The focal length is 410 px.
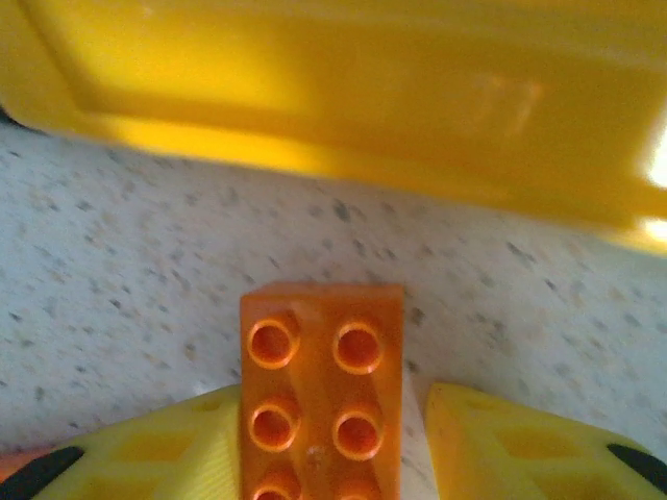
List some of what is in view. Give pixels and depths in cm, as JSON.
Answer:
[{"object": "orange brick", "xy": [323, 375], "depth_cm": 7.8}]

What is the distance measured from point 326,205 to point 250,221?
0.019 meters

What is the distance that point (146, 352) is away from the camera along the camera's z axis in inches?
4.12

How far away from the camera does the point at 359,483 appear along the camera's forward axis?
78mm

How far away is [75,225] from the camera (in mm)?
105

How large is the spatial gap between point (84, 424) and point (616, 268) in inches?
5.37

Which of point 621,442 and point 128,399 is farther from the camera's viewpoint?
point 128,399

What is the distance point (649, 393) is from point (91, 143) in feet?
0.468

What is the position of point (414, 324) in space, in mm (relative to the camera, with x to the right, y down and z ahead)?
(18, 16, 93)

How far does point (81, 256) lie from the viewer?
0.106 metres

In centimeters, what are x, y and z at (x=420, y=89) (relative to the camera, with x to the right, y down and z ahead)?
(1.1, -2.2, 5.3)

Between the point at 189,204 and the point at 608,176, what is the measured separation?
86mm

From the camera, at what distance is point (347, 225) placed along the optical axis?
0.308 feet

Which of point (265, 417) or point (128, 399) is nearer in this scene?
point (265, 417)

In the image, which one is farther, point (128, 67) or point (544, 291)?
point (544, 291)

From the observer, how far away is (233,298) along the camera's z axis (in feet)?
0.327

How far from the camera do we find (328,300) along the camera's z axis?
3.05 inches

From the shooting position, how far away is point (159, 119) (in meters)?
0.060
